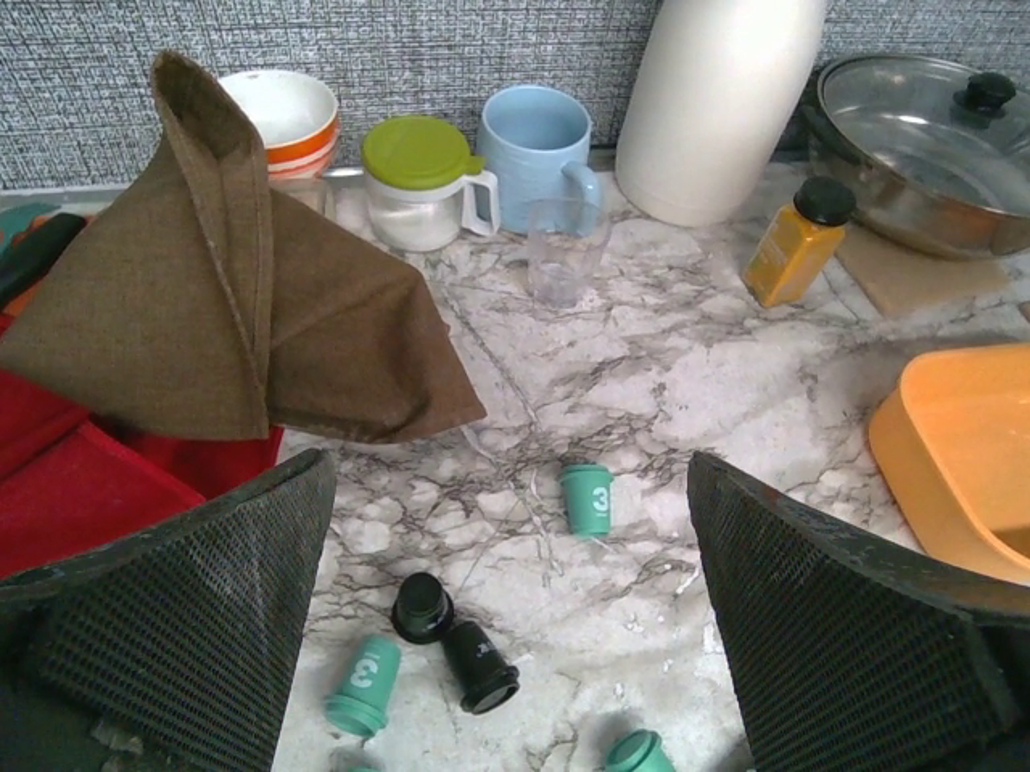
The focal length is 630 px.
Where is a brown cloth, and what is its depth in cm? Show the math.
Pixel: (213, 312)
Endpoints: (99, 216), (472, 419)
Size in the image = √((472 − 99)² + (419 − 216)²) = 425 px
Real size ≈ 27.3 cm
Distance = focal length × real size ÷ size in the image = 630 × 27.3 ÷ 425 = 40.5 cm
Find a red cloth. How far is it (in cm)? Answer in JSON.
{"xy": [84, 486], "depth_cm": 35.3}
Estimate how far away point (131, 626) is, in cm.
7.4
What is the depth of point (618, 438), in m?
0.460
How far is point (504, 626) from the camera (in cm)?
38.0
